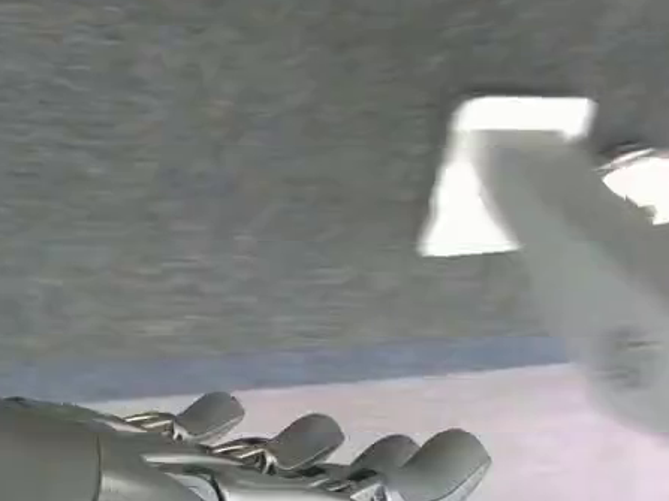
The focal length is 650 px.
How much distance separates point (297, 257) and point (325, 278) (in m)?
0.08

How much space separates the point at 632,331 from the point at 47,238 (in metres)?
0.87

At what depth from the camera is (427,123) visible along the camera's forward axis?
118.7 centimetres

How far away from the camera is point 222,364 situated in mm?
1271

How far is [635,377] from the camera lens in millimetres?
876

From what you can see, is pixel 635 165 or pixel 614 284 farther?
pixel 635 165

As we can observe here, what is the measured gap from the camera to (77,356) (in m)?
1.13

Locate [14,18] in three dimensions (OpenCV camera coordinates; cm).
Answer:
(-42.8, -30.9, 85.3)

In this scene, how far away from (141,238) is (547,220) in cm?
65.0

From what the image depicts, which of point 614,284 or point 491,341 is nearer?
point 614,284

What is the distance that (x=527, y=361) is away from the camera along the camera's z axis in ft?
5.35

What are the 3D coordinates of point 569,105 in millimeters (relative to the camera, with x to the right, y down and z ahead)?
(442, -273, 1276)

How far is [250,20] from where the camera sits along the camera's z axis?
98.2 centimetres

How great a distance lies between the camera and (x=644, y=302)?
853 millimetres

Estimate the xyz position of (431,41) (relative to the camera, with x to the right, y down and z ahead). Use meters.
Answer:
(0.159, -0.347, 1.114)

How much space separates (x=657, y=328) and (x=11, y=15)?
3.060ft

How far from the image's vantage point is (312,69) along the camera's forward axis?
1.05 metres

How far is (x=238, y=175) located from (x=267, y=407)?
54.4 cm

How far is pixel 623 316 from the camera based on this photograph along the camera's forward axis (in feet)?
2.92

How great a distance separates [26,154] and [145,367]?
45.7 centimetres

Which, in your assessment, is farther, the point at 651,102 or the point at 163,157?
the point at 651,102
